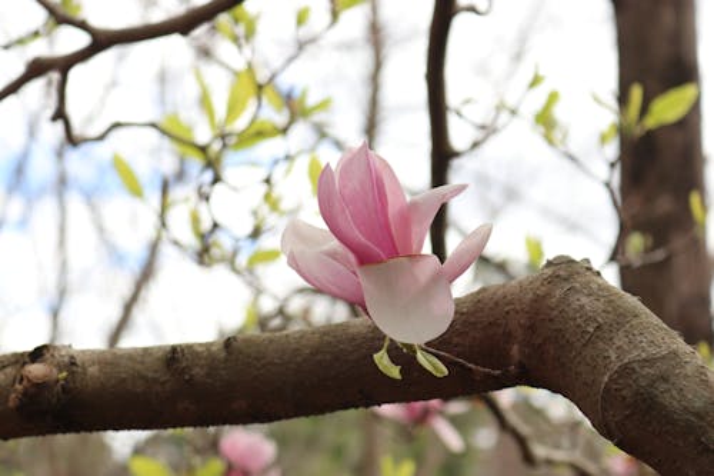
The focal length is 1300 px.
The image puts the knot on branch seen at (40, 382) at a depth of 0.667 m.
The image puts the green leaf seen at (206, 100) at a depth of 1.087 m.
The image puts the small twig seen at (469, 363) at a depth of 0.626 m.
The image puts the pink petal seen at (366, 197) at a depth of 0.572 m.
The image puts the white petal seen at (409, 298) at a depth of 0.562 m.
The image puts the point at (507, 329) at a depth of 0.626 m.
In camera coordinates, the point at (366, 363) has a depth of 0.640 m.
